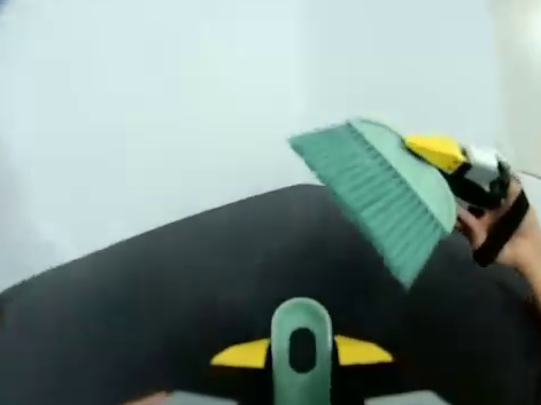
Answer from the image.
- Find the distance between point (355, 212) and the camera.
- 0.148 metres
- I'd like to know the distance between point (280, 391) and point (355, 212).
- 0.114 metres
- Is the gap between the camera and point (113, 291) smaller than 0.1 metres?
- No
